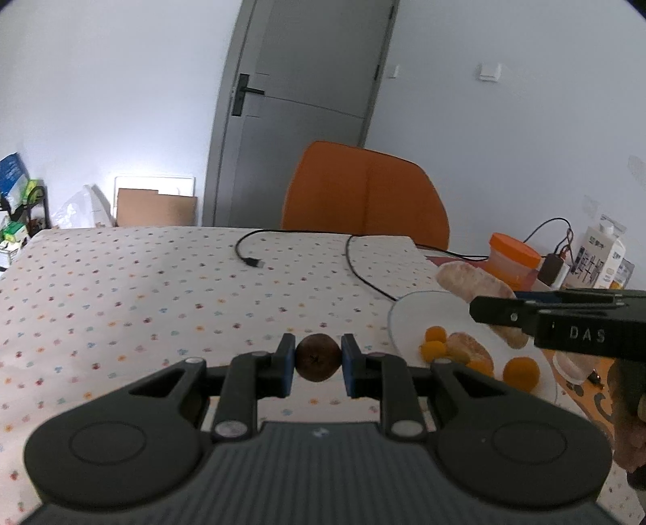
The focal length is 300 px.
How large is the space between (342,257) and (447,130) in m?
0.989

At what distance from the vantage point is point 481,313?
0.178 meters

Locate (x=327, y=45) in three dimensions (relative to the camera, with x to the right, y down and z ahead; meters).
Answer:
(0.039, -1.238, 1.320)

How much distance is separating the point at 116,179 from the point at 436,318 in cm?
163.9

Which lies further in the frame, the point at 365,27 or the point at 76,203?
the point at 365,27

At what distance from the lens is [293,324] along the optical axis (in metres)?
0.301

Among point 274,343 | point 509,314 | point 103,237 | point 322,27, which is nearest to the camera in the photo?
point 509,314

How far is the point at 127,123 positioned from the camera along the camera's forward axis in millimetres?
1184

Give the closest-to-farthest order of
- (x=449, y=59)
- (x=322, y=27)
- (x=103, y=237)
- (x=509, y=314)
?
(x=509, y=314)
(x=103, y=237)
(x=449, y=59)
(x=322, y=27)

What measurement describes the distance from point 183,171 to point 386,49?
4.514ft

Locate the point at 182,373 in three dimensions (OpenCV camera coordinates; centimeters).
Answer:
(-4.4, 3.3, 8.5)

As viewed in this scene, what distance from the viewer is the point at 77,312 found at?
22.5cm

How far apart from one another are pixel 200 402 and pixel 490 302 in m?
0.175

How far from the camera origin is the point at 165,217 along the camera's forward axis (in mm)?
1427

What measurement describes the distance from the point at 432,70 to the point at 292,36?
0.749 meters

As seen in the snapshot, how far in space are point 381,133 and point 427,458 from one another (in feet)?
5.662

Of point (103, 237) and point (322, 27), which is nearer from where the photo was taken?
point (103, 237)

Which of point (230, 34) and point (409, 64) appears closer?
point (230, 34)

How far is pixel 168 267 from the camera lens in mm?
335

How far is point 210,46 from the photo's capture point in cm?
114.3

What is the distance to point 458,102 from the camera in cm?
101.8

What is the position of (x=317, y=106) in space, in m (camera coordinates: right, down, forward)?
(-0.015, -0.908, 1.497)

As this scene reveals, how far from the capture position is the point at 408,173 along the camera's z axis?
2.573ft
